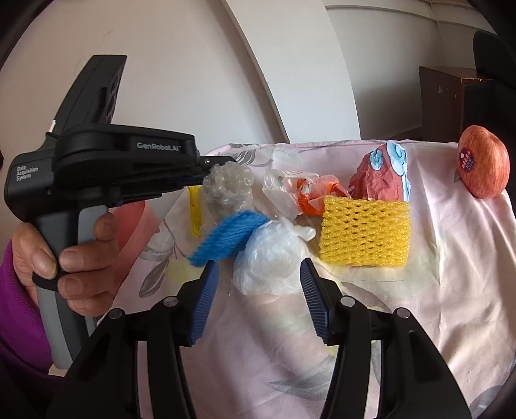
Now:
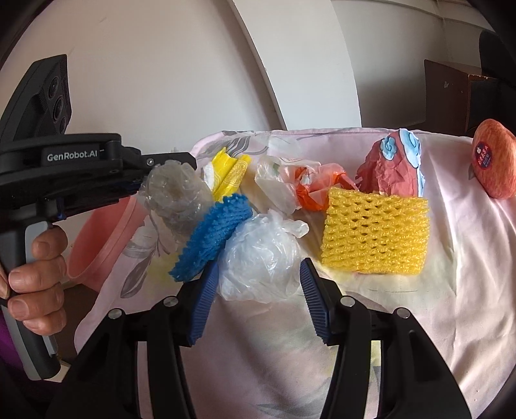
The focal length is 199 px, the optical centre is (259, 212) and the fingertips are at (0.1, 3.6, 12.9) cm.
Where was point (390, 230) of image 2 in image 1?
[376, 229]
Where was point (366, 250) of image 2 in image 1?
[356, 246]
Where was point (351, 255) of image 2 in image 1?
[344, 251]
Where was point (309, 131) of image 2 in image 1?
[309, 144]
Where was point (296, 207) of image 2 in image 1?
[298, 213]
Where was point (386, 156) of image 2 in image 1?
[374, 167]
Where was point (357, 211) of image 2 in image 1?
[348, 214]
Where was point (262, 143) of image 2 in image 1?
[267, 156]
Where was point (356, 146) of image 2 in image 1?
[351, 157]
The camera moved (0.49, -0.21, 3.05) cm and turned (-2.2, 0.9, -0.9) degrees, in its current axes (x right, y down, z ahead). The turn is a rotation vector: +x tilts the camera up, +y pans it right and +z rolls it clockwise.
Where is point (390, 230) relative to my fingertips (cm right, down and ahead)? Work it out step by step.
In image 1: (376, 229)
Lens distortion: too large to triangulate
Depth: about 10.9 cm
Right of the camera: about 8.6 cm
Down from the camera: about 1.2 cm
Offset = (right, down, depth) - fingertips = (8.6, 1.2, 10.9) - (0.1, 3.6, 12.9) = (8.5, -2.4, -2.0) cm
Would the fingertips close on that exact spot? no
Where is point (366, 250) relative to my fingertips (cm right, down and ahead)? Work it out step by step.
In image 1: (356, 246)
Lens distortion: noticeable, but triangulation still works here
With the camera's turn undone = (356, 246) rotated by (2.2, -0.9, 0.9) degrees = (351, 239)
Shift in x = 351 - 366 = -15 px
Pixels from centre = 351 - 259 = 92 px
Depth = (focal length * move right - pixels from centre * move ahead) / shift = (199 * 0.49 - 92 * 3.05) / (-15) = (97.51 - 280.6) / (-15) = -183.09 / (-15) = 12.2 cm
Right of the camera: about 7.4 cm
Down from the camera: about 2.6 cm
Offset = (right, down, depth) - fingertips = (7.4, 2.6, 12.2) - (0.1, 3.6, 12.9) = (7.3, -1.0, -0.7) cm
Would the fingertips close on that exact spot? no
